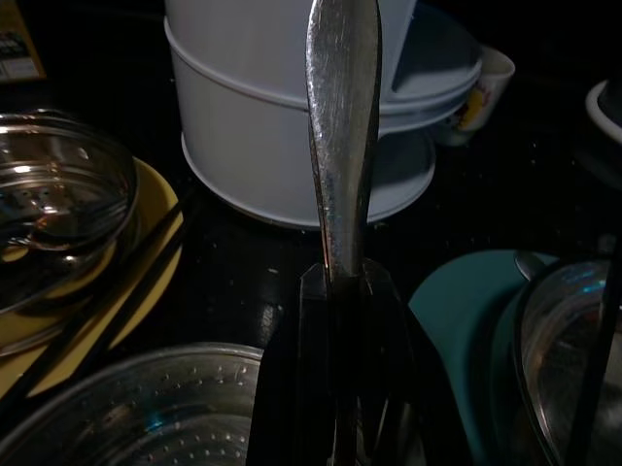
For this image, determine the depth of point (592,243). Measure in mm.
339 mm.
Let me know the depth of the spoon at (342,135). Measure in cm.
9.0 cm.
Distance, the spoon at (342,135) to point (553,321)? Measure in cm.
18.7 cm.
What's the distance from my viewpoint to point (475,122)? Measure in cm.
39.9 cm.
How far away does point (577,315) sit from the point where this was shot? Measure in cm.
21.5 cm.
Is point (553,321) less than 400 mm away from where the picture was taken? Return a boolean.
True
